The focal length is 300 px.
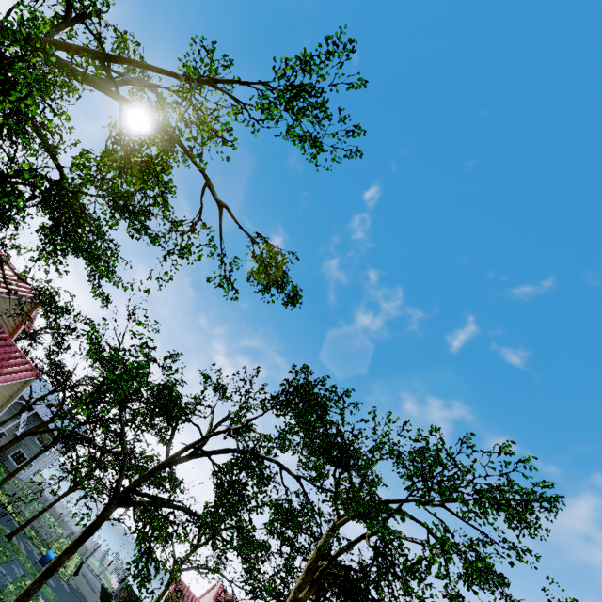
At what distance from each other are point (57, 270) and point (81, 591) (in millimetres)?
38622

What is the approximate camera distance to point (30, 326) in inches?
979

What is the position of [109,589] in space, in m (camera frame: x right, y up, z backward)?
(-30.35, -45.71, -47.72)

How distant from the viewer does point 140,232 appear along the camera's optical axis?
1347 centimetres

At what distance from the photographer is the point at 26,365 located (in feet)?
65.9

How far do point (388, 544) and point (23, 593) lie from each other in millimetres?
30849

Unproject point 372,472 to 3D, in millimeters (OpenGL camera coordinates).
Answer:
(8228, -19890, -34875)

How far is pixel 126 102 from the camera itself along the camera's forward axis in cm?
1708

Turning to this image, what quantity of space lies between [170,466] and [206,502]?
2247mm

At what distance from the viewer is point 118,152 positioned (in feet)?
54.5

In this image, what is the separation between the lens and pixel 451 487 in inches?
747

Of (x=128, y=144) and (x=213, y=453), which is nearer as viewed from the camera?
(x=213, y=453)

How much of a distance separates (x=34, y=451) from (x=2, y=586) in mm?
33857

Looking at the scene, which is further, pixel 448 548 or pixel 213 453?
pixel 448 548

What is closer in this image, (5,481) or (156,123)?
(156,123)

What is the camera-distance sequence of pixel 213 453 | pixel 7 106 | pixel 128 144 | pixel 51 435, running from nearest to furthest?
pixel 7 106 < pixel 213 453 < pixel 128 144 < pixel 51 435

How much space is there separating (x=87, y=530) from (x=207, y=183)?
60.2 feet

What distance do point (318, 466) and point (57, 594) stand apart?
22.9 m

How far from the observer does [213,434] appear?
13.2 metres

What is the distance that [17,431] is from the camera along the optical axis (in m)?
39.9

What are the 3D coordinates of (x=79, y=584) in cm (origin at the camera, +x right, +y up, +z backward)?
(-2417, -3094, -3284)

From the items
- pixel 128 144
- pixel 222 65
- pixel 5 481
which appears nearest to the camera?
pixel 128 144

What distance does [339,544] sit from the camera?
41.1 ft
